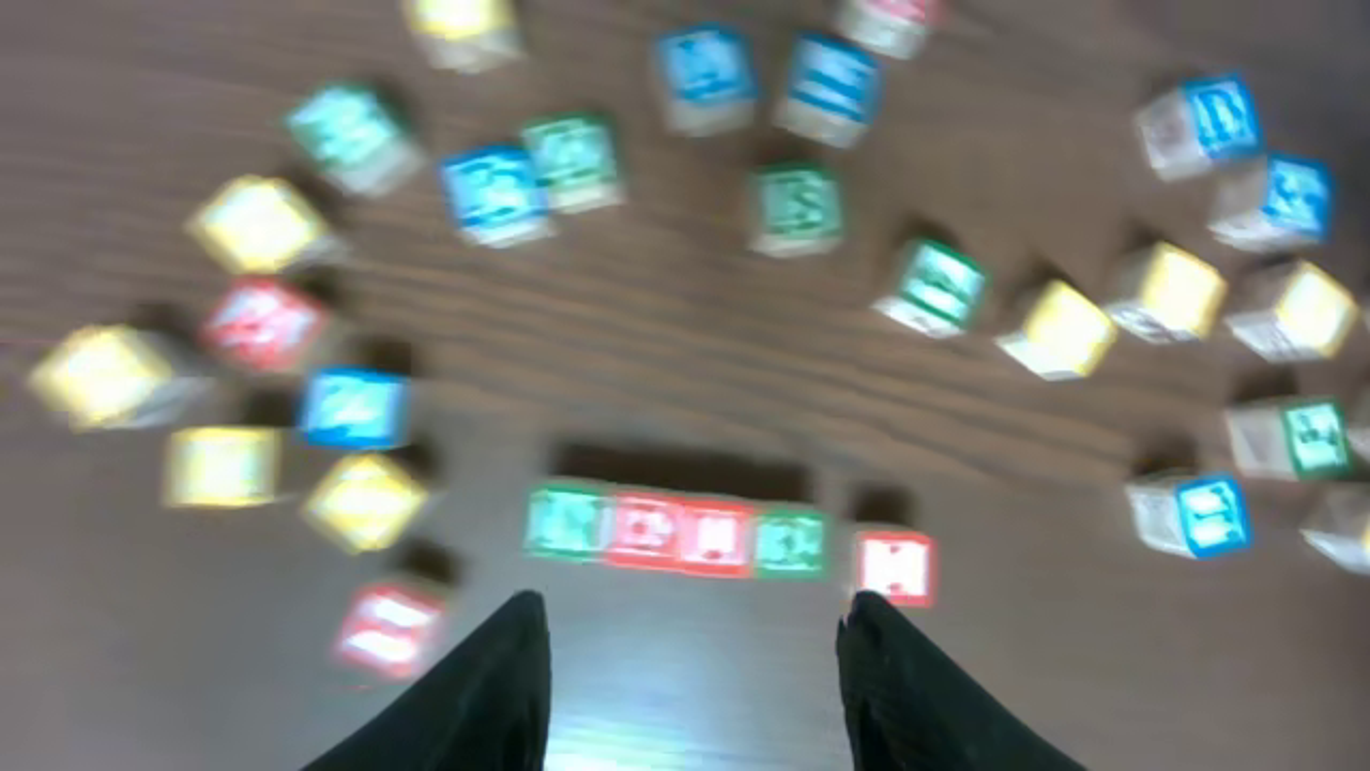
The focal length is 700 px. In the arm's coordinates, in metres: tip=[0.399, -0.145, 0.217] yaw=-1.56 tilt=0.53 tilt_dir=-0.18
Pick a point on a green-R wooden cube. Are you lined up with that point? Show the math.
Green-R wooden cube: at (568, 140)
Where the gripper would land: (633, 499)
Offset right in the image ~ -0.030 m
Offset up in the image ~ 0.149 m
Image right, in the arm's axes = (cos(yaw), sin(yaw)) = (cos(-1.56), sin(-1.56)) = (0.011, -1.000)
Image up, in the arm's axes = (-sin(yaw), cos(yaw)) = (1.000, 0.011)
Move = offset right * image right + offset up * image up = -0.030 * (0.011, -1.000) + 0.149 * (1.000, 0.011) = (0.149, 0.032) m
Target = tip + move = (0.399, -0.145) + (0.149, 0.032) = (0.548, -0.113) m
Distance to move = sqrt(0.149**2 + 0.032**2) = 0.152 m
Lined up (within 0.02 m)? 0.152 >= 0.02, so no
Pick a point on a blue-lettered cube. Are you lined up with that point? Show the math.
Blue-lettered cube: at (701, 52)
Where the gripper would land: (633, 499)
Offset right in the image ~ 0.025 m
Offset up in the image ~ 0.190 m
Image right, in the arm's axes = (cos(yaw), sin(yaw)) = (cos(-1.56), sin(-1.56)) = (0.011, -1.000)
Image up, in the arm's axes = (-sin(yaw), cos(yaw)) = (1.000, 0.011)
Move = offset right * image right + offset up * image up = 0.025 * (0.011, -1.000) + 0.190 * (1.000, 0.011) = (0.190, -0.023) m
Target = tip + move = (0.399, -0.145) + (0.190, -0.023) = (0.589, -0.168) m
Distance to move = sqrt(0.190**2 + (-0.023)**2) = 0.191 m
Lined up (within 0.02 m)? 0.191 >= 0.02, so no
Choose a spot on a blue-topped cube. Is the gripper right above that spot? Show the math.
Blue-topped cube: at (354, 416)
Where the gripper would land: (633, 499)
Offset right in the image ~ -0.113 m
Offset up in the image ~ 0.032 m
Image right, in the arm's axes = (cos(yaw), sin(yaw)) = (cos(-1.56), sin(-1.56)) = (0.011, -1.000)
Image up, in the arm's axes = (-sin(yaw), cos(yaw)) = (1.000, 0.011)
Move = offset right * image right + offset up * image up = -0.113 * (0.011, -1.000) + 0.032 * (1.000, 0.011) = (0.031, 0.113) m
Target = tip + move = (0.399, -0.145) + (0.031, 0.113) = (0.430, -0.032) m
Distance to move = sqrt(0.031**2 + 0.113**2) = 0.117 m
Lined up (within 0.02 m)? 0.117 >= 0.02, so no
